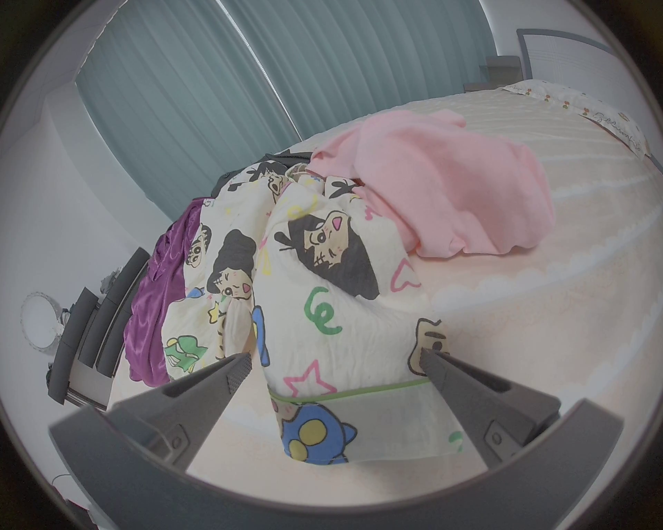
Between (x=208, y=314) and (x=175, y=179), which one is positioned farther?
(x=175, y=179)

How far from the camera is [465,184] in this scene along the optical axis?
0.078m

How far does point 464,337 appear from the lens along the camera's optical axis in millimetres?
76

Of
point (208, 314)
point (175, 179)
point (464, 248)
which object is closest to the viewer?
point (464, 248)

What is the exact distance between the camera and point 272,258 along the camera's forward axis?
8.9cm

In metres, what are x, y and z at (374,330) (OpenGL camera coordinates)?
(0.019, -0.028, -0.072)

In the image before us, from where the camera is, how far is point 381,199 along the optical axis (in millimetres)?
99

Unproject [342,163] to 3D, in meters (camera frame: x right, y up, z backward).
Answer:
(0.009, 0.079, -0.127)

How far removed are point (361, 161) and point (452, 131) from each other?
59 mm

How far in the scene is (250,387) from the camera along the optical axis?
105 mm

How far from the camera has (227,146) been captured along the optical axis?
1091 millimetres

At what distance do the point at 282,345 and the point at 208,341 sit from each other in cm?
9.1

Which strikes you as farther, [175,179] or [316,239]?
[175,179]

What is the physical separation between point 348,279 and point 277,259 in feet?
0.119

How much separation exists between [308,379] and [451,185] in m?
0.121

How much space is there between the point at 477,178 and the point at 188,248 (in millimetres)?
293

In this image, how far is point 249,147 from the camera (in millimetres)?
1108

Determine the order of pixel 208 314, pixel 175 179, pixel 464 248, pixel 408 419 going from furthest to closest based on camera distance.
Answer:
1. pixel 175 179
2. pixel 208 314
3. pixel 464 248
4. pixel 408 419

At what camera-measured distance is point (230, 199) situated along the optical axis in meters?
0.157

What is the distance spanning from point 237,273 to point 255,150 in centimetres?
142.3

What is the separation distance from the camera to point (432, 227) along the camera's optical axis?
3.58 inches

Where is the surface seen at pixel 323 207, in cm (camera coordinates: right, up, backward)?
(-0.4, 3.2, -9.5)

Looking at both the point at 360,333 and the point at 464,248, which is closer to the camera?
the point at 360,333
